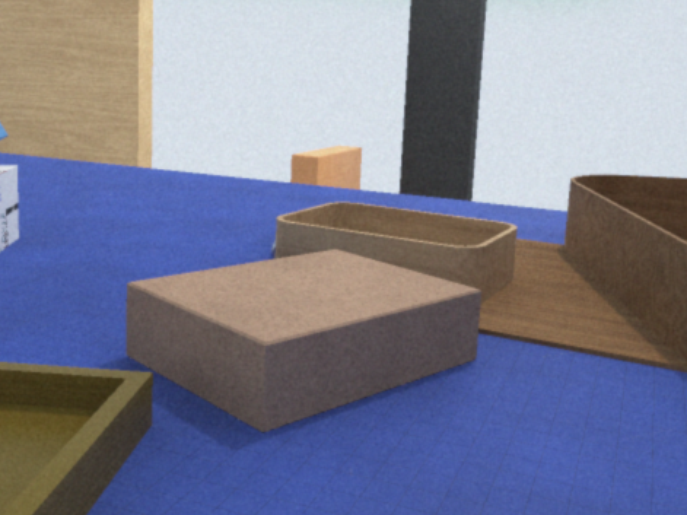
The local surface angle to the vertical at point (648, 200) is 0°.
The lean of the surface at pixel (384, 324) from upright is 1°.
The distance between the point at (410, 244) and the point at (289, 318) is 5.3 inches.
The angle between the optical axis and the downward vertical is 77°.
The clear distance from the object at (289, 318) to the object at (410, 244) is 1.2 inches.
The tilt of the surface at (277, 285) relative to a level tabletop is 0°.
